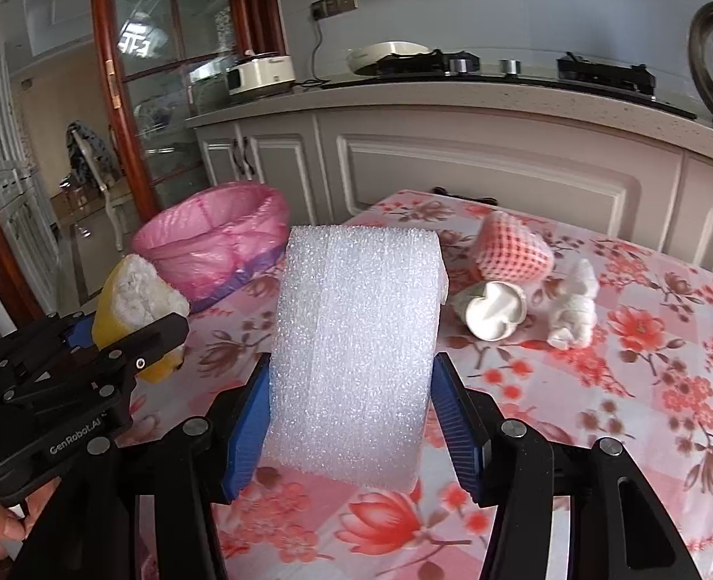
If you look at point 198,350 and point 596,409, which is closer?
point 596,409

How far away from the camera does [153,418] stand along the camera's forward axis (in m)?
0.27

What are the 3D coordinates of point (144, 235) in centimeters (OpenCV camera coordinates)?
(-34.1, -8.4, 47.0)

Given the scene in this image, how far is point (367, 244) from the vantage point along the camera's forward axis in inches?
4.38

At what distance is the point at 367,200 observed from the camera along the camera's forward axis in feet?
2.50

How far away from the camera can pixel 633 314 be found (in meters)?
0.28

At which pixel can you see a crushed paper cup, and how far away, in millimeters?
[496,310], 268 millimeters

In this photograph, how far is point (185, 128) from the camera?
1.30m

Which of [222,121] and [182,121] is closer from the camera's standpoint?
[222,121]

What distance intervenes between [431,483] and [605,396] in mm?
159

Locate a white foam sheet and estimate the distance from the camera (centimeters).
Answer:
(357,348), 10.7 centimeters

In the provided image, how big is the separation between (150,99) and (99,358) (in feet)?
4.97

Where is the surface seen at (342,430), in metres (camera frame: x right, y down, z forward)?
(-0.004, 0.046, 0.105)

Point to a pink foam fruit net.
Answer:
(511, 250)

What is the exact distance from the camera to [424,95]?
0.50 metres

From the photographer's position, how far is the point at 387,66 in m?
0.73

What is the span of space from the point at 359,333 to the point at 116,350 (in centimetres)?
11.6

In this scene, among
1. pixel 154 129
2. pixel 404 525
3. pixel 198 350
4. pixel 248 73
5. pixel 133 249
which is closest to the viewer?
pixel 404 525

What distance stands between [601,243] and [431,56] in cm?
56.9

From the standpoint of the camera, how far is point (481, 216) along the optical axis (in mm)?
496
